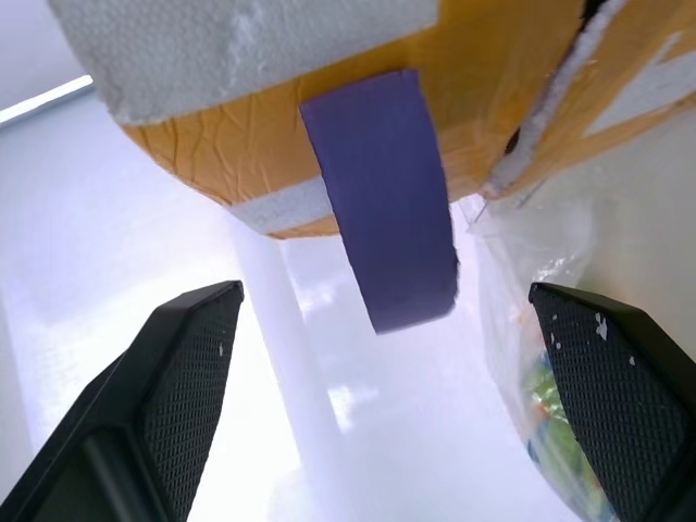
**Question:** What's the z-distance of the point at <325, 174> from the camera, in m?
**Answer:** 0.069 m

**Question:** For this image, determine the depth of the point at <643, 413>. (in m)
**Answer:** 0.068 m

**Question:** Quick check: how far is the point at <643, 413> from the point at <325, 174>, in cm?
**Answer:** 6.4 cm

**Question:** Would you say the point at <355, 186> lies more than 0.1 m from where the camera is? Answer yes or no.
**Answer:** no

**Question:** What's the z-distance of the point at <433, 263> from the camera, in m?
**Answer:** 0.078 m

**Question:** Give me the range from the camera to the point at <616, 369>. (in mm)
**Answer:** 74 mm

